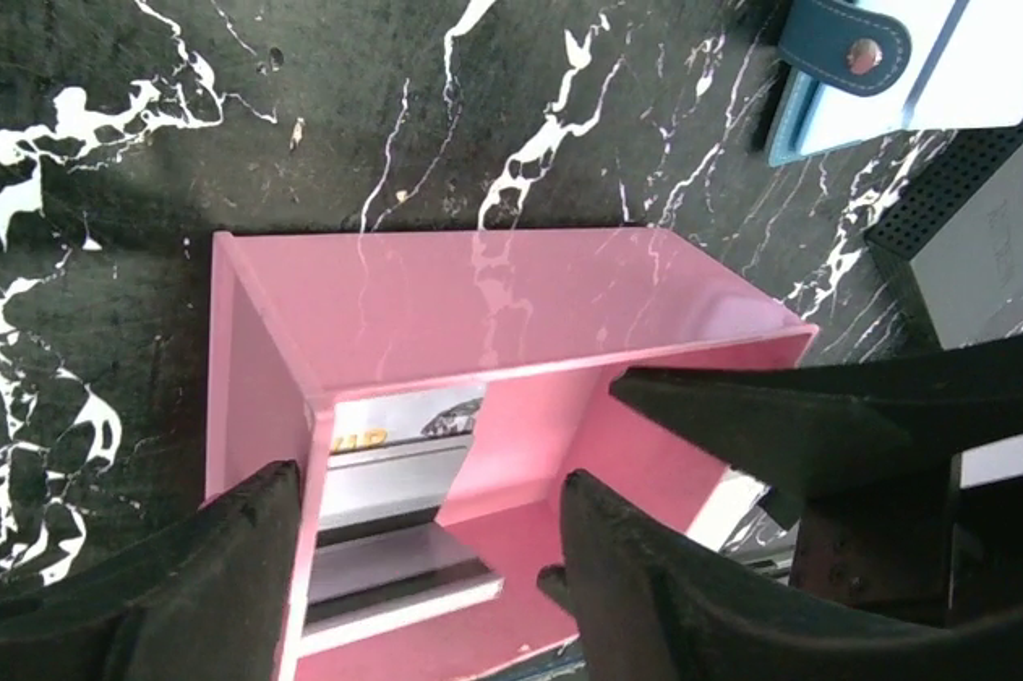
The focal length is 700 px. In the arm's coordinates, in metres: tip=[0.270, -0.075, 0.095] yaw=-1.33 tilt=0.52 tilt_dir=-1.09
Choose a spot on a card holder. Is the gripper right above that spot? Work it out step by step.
Card holder: pixel (902, 64)
Where the gripper would land: (291, 286)
Gap right in the image ≈ 0.167 m
Gap up in the image ≈ 0.051 m
Image right, in the arm's axes = (cos(yaw), sin(yaw)) = (cos(-1.33), sin(-1.33)) = (0.238, -0.971)
Image up, in the arm's axes = (-sin(yaw), cos(yaw)) = (0.971, 0.238)
Move = gap right × image right + gap up × image up = 0.167 × (0.238, -0.971) + 0.051 × (0.971, 0.238) = (0.089, -0.150) m
New position = tip + move = (0.270, -0.075) + (0.089, -0.150) = (0.359, -0.225) m
Length of the move = √(0.089² + (-0.150)²) = 0.174 m
Lined up (within 0.02 m)? 0.174 ≥ 0.02, so no
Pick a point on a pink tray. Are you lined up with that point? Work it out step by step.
Pink tray: pixel (357, 316)
Where the gripper would land: (291, 286)
Gap right in the image ≈ 0.003 m
Gap up in the image ≈ 0.016 m (measured in the arm's xy plane; from this camera angle, the point appears below the landing spot)
Image right, in the arm's axes = (cos(yaw), sin(yaw)) = (cos(-1.33), sin(-1.33)) = (0.238, -0.971)
Image up, in the arm's axes = (-sin(yaw), cos(yaw)) = (0.971, 0.238)
Move = gap right × image right + gap up × image up = 0.003 × (0.238, -0.971) + 0.016 × (0.971, 0.238) = (0.016, 0.001) m
New position = tip + move = (0.270, -0.075) + (0.016, 0.001) = (0.286, -0.074) m
Length of the move = √(0.016² + 0.001²) = 0.016 m
Lined up (within 0.02 m)? 0.016 < 0.02, so yes
